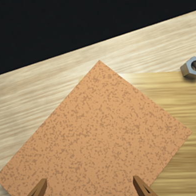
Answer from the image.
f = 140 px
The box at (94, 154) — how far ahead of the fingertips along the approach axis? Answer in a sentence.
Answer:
That'd be 2.9 in.
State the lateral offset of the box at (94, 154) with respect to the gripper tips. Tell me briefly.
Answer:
0.3 in right or so.
